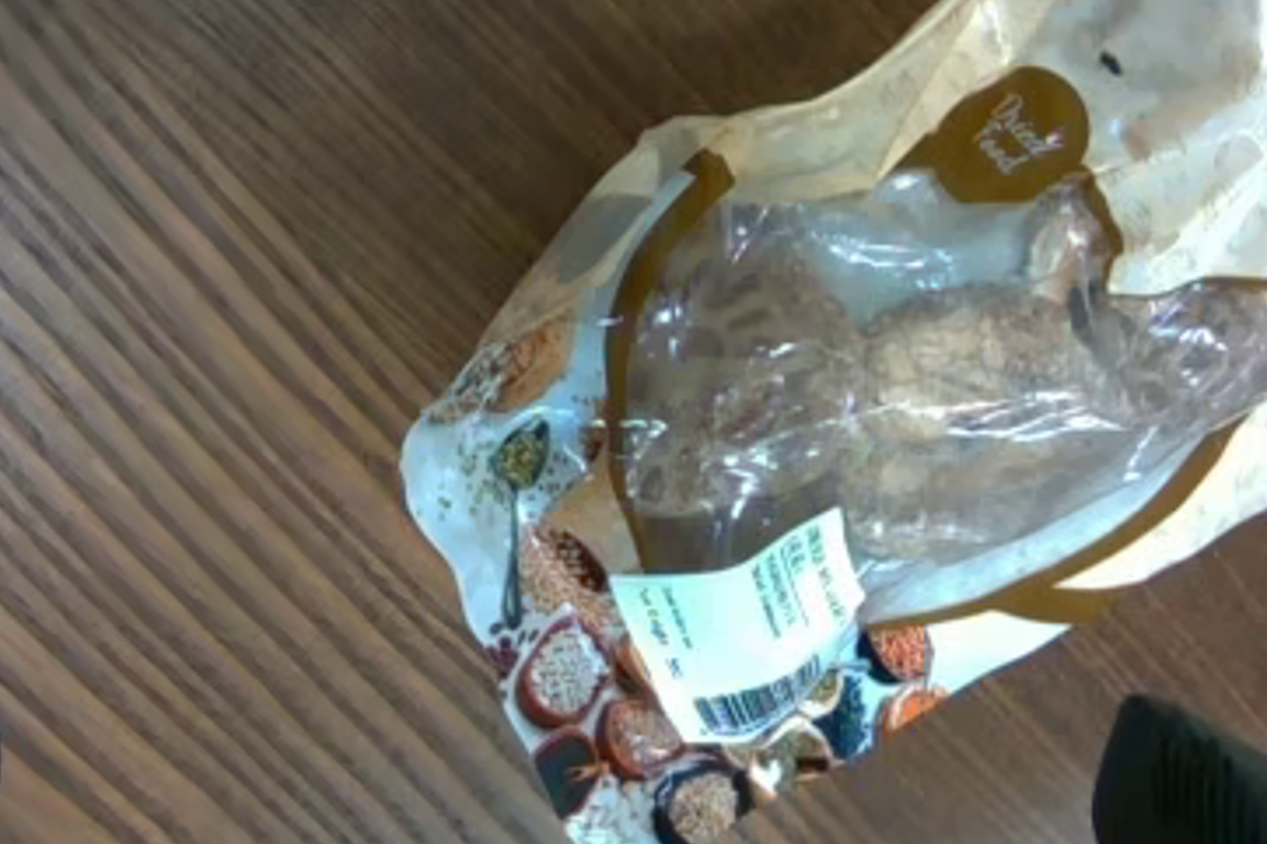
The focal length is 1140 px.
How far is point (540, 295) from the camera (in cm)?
15.4
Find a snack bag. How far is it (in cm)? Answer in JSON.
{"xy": [957, 323], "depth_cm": 16.8}
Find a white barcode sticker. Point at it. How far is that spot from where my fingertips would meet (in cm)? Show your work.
Where the fingertips would meet: at (526, 762), depth ≈ 9.5 cm
White barcode sticker: at (747, 632), depth ≈ 18.3 cm
Forward = object depth − fingertip depth = 18.3 − 9.5 = 8.8 cm
Right of the fingertips ≈ 3.5 cm
Down from the fingertips ≈ 1.0 cm
Total distance = √(forward² + right² + down²) = √(8.8² + 3.5² + 1.0²) = 9.5 cm
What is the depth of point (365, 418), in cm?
19.4
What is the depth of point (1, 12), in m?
0.171
